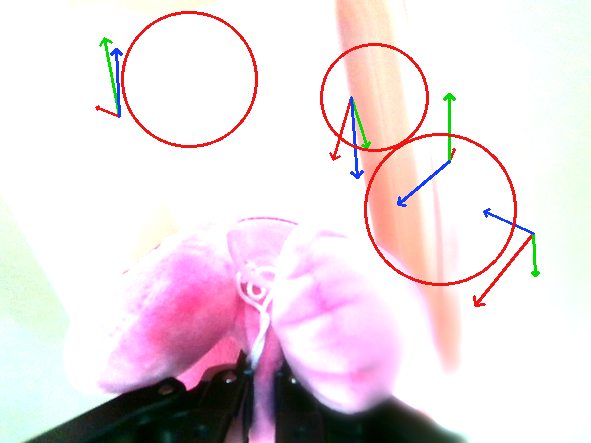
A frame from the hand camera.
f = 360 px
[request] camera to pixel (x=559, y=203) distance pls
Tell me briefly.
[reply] About 32.6cm from the camera.
